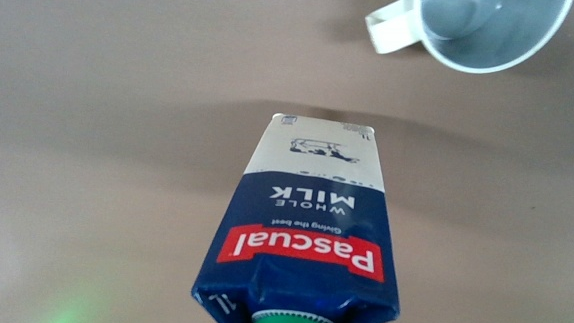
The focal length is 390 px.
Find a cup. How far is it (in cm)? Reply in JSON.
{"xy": [495, 2], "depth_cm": 28.1}
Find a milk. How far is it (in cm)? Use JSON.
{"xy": [311, 232], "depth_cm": 14.6}
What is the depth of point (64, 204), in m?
0.407
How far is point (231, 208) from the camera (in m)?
0.160
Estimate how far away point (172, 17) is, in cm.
30.8
